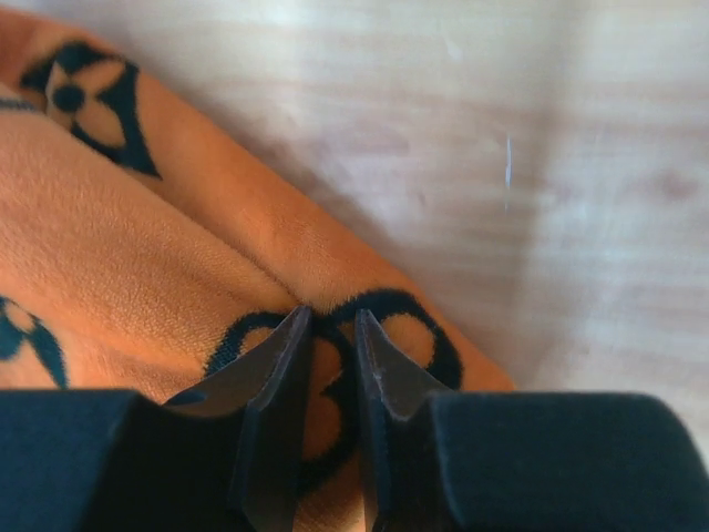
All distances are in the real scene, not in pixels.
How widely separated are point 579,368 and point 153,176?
0.542 ft

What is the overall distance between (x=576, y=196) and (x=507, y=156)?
0.024 m

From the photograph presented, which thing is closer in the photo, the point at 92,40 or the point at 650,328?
the point at 650,328

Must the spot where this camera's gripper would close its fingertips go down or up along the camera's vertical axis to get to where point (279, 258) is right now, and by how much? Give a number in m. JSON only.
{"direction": "up", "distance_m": 0.021}

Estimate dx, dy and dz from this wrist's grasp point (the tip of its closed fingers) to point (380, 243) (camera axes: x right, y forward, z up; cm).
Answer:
(1.7, 1.2, 2.7)

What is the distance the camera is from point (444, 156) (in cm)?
14.3

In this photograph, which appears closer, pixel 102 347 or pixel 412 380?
pixel 412 380

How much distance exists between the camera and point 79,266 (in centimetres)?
13.3

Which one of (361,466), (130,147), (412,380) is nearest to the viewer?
(412,380)

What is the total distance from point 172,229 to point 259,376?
0.243 feet

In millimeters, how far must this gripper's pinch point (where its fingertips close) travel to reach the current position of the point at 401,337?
25

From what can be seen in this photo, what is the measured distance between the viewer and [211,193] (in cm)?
15.1

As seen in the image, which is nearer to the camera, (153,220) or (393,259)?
(153,220)

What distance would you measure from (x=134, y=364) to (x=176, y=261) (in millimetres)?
36

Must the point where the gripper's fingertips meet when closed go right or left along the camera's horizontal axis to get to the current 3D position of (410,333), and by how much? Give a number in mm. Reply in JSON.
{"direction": "right", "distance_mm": 26}

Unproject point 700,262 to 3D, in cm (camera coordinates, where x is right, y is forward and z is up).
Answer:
(10.4, 12.7, 0.0)

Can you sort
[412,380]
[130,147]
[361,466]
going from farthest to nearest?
[130,147], [361,466], [412,380]

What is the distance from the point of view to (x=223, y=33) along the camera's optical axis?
6.21 inches

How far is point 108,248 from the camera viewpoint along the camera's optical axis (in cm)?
13.5

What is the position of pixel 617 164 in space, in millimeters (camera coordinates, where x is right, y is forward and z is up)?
(79, 127, 29)

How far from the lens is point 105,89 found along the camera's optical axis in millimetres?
158

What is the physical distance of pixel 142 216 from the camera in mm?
140

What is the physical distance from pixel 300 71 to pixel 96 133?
0.078 m

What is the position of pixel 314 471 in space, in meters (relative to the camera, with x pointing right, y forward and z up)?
(-0.011, 0.129, -0.063)

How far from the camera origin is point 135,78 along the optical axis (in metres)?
0.159

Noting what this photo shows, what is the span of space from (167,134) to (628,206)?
156 mm

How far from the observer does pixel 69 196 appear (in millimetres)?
137
